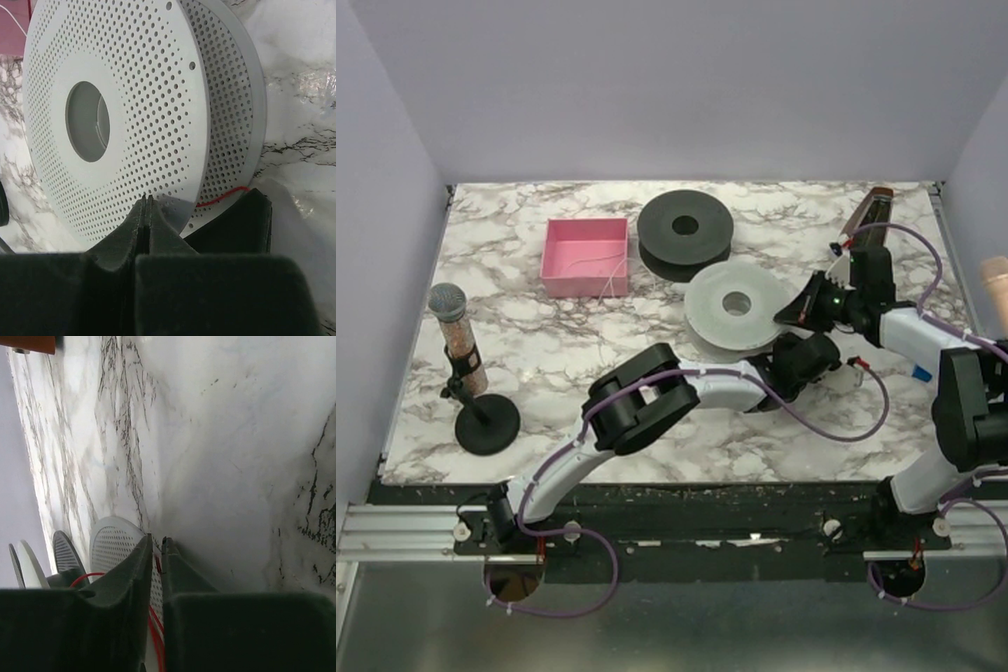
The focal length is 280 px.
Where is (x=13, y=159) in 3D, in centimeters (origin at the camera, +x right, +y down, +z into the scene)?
(-27.2, -1.5, 47.3)

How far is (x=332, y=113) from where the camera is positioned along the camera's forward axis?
0.147 metres

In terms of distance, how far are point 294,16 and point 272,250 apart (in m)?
0.141

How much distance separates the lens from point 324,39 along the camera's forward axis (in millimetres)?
143

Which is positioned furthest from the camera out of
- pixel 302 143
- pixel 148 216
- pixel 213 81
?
pixel 213 81

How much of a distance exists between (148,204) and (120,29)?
9.4 centimetres

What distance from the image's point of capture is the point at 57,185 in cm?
22.5

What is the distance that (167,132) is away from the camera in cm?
13.7

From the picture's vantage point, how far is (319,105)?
0.151 meters

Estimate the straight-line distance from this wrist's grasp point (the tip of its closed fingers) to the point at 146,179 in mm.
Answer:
15

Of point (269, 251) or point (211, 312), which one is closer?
point (211, 312)

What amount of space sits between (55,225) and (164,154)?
327 millimetres

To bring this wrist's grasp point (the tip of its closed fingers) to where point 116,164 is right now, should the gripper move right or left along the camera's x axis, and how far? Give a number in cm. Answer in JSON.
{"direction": "left", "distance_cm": 2.1}

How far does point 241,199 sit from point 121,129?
8.4cm

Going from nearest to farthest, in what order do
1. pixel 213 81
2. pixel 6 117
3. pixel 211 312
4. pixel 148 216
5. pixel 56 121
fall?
pixel 211 312
pixel 148 216
pixel 213 81
pixel 56 121
pixel 6 117

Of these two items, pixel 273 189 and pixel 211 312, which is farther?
pixel 273 189

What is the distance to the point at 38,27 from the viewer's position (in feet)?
0.650

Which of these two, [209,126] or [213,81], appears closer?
[209,126]

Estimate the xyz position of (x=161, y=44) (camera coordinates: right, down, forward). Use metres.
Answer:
(-0.003, -0.059, 0.130)

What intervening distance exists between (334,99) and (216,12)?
0.090 m

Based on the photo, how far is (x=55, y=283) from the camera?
1.24 inches

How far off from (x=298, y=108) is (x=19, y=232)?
54.6 centimetres

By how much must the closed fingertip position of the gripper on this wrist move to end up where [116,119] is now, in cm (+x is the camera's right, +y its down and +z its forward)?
(-1.9, -4.9, 1.2)

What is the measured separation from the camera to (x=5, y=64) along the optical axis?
0.422 metres

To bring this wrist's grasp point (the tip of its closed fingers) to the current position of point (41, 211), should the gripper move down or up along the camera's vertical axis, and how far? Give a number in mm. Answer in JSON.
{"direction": "down", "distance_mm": 49}

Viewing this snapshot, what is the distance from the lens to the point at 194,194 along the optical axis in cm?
13.2

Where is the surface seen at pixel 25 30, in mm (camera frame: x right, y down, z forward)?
(-178, -172, 336)
